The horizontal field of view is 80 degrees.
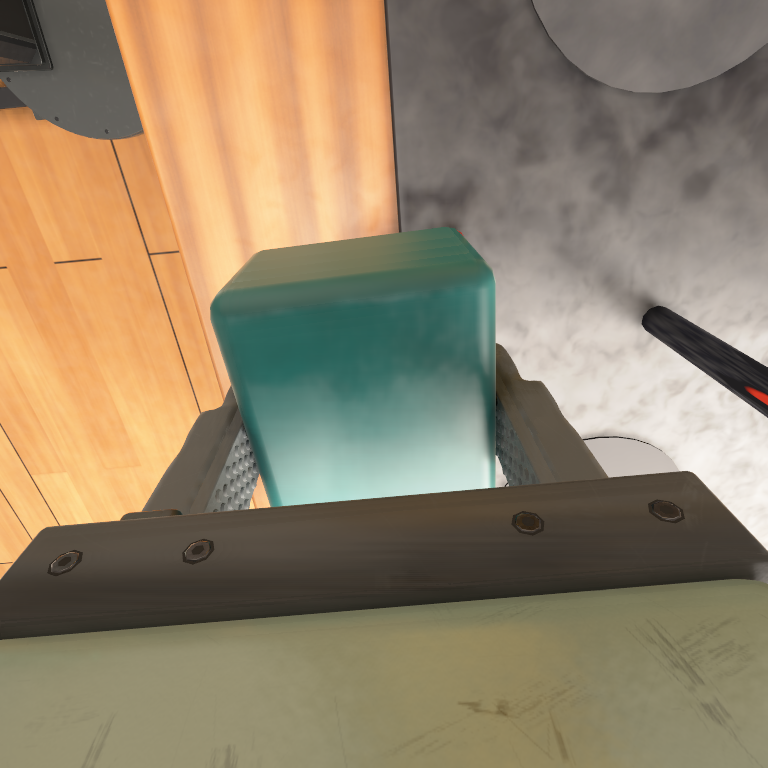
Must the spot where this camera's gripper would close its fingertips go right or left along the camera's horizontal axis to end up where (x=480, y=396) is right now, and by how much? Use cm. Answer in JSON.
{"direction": "right", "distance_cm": 2.9}

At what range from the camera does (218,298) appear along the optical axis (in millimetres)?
108

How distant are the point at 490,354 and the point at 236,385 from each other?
0.07m

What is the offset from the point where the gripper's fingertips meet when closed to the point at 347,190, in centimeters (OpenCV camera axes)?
(-3.1, -18.0, 26.9)

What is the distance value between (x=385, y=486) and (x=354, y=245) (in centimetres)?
7.1

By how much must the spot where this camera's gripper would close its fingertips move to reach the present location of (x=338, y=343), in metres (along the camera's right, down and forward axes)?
(-0.007, -0.008, -0.053)

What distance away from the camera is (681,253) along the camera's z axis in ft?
1.51

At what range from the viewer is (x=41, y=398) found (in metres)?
1.56

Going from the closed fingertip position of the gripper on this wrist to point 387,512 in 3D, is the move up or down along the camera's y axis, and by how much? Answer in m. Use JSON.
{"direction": "down", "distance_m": 0.023}

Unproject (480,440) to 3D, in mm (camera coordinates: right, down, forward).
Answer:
(27, 16, 126)

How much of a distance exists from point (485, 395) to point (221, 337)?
0.222 feet

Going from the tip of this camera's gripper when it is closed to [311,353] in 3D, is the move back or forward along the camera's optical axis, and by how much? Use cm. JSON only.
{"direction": "back", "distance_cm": 5.2}

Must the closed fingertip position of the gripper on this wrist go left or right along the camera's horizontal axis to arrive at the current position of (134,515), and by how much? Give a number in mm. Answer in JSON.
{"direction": "left", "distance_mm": 46}

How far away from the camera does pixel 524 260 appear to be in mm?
460

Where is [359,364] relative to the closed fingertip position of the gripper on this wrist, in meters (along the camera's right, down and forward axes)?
(-0.002, -0.003, -0.050)

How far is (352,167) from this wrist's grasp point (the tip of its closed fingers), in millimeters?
327

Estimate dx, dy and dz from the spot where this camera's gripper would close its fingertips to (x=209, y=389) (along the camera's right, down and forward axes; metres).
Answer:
(-0.590, 0.021, 1.400)

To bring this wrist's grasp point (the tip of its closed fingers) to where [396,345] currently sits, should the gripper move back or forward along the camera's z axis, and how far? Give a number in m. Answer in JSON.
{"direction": "back", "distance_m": 0.052}

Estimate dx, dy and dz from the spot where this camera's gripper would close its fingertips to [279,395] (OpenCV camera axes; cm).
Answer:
(-2.3, 0.5, -4.6)

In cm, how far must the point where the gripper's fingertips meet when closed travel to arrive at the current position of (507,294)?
35.2
